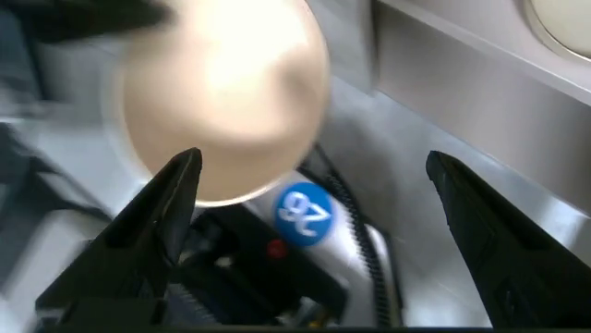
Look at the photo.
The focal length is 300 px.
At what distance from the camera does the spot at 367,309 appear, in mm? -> The camera is 446 millimetres from the spot at 367,309.
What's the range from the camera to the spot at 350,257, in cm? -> About 45.1 centimetres from the camera.
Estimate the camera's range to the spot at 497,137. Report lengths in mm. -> It's about 486 millimetres away.
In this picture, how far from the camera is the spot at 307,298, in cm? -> I'd estimate 48.9 centimetres.
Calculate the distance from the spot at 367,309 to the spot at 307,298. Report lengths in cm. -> Around 9.6 centimetres, point to point.
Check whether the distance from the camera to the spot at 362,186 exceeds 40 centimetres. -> yes
